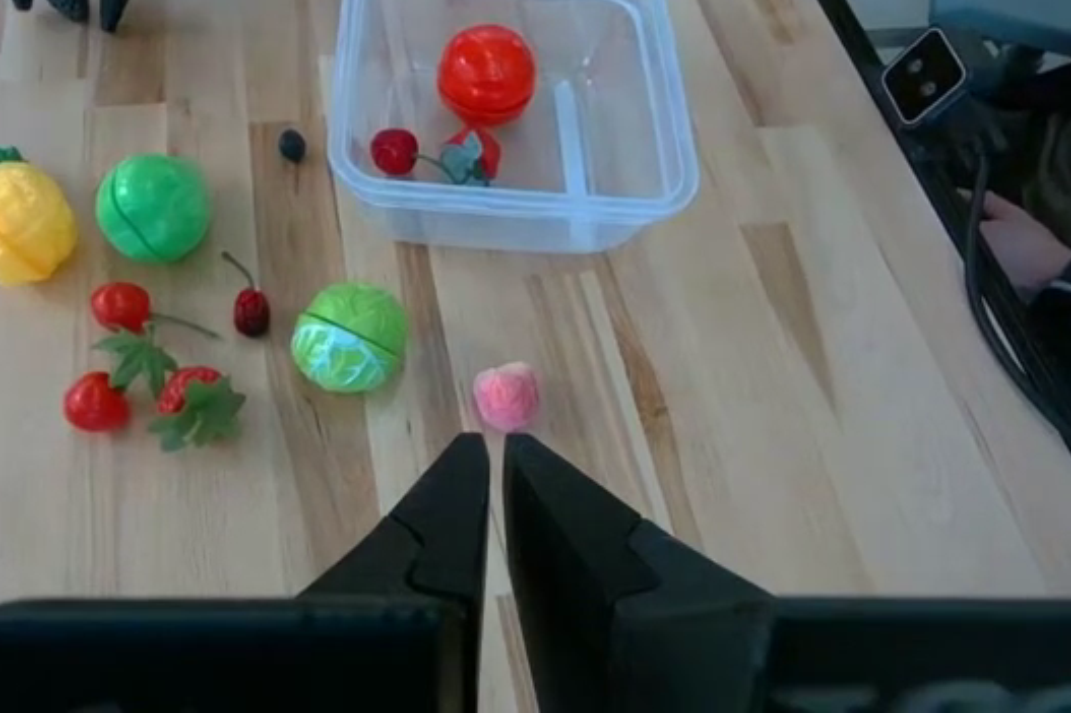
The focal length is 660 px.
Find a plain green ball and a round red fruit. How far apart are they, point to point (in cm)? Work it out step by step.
Plain green ball: at (153, 193), depth: about 30.0 cm
Round red fruit: at (96, 407), depth: about 28.4 cm
Difference in the image plane: about 9.8 cm
Depth difference = 30.0 - 28.4 = 1.6 cm
Total distance = sqrt(difference in the image plane^2 + depth difference^2) = sqrt(9.8^2 + 1.6^2) = 9.9 cm
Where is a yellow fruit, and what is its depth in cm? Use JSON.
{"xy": [15, 218], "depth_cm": 28.9}
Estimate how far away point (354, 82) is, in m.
0.31
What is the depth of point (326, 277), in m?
0.34
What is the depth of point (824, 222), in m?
0.39
